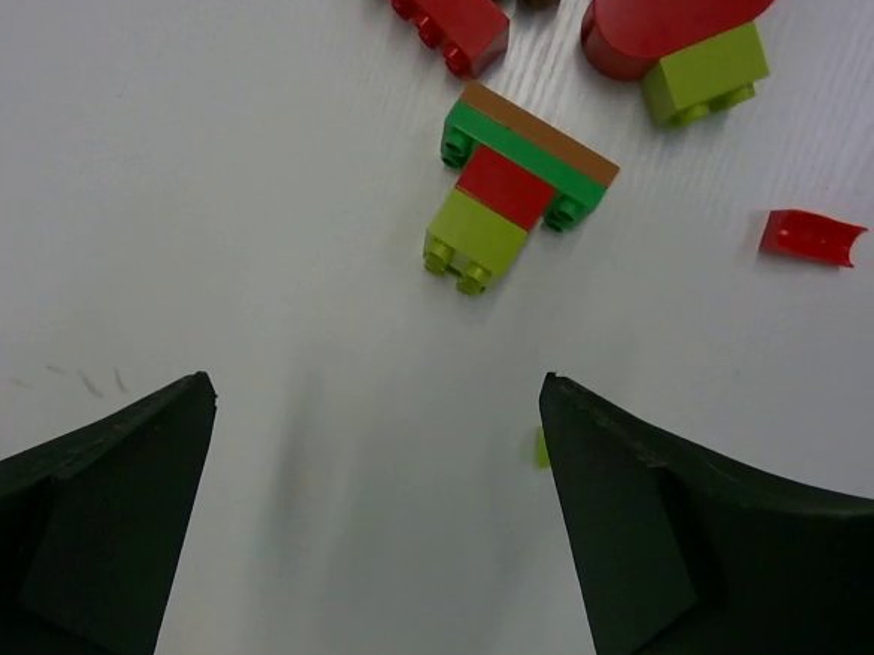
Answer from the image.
Input: If the photo were rotated 90 degrees clockwise, would the green brick at column 710, row 75 appear below or above the yellow-green brick at column 474, row 243?
(A) above
(B) below
Output: (B)
Input: Which way, right or left in the camera's view, would the yellow-green brick at column 474, row 243 move if kicked on the side turned away from the green brick at column 710, row 75?
(A) right
(B) left
Output: (A)
Input: In OpenGL-style texture coordinates with v = 0 at the bottom of the image, which has the smaller v, the green brick at column 710, row 75 or the yellow-green brick at column 474, row 243?
(A) the yellow-green brick
(B) the green brick
Output: (A)
